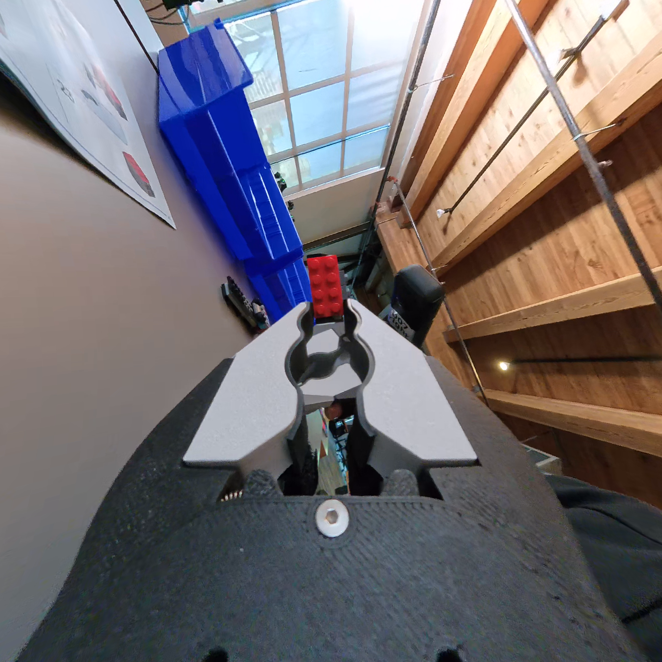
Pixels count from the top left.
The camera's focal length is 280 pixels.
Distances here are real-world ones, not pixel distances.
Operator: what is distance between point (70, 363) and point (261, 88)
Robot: Just about 370.6 cm.
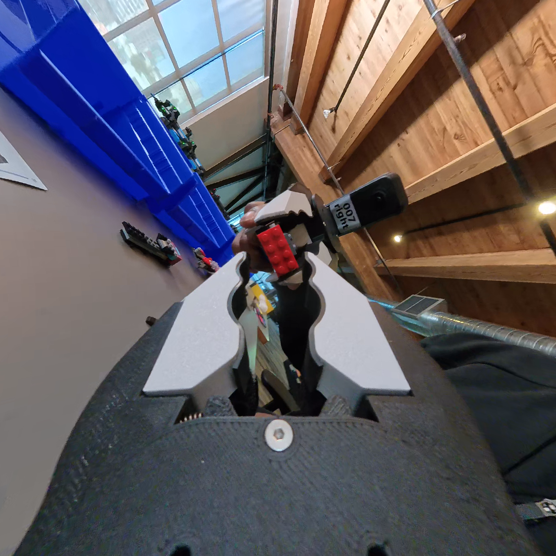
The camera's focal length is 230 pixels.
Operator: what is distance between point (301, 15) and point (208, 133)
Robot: Just about 223.0 cm.
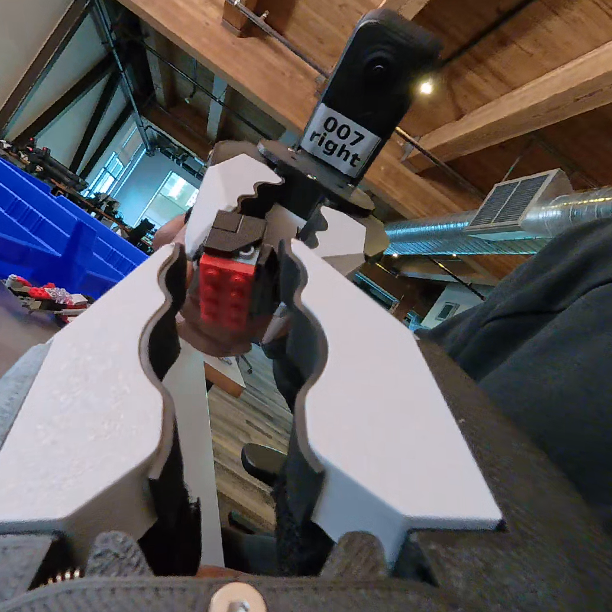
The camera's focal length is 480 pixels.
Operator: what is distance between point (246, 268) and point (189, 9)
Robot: Just about 569.9 cm.
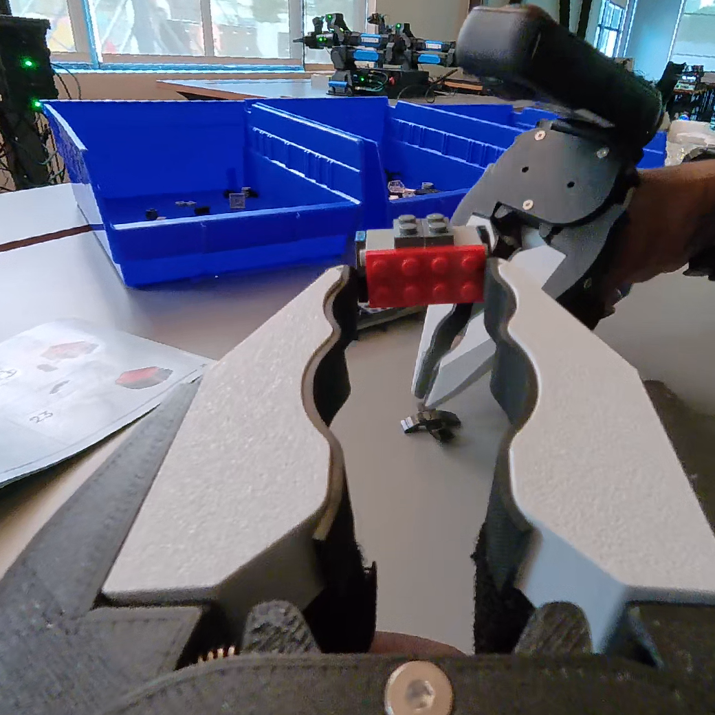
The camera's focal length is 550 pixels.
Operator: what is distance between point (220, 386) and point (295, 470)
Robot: Just about 2.4 cm.
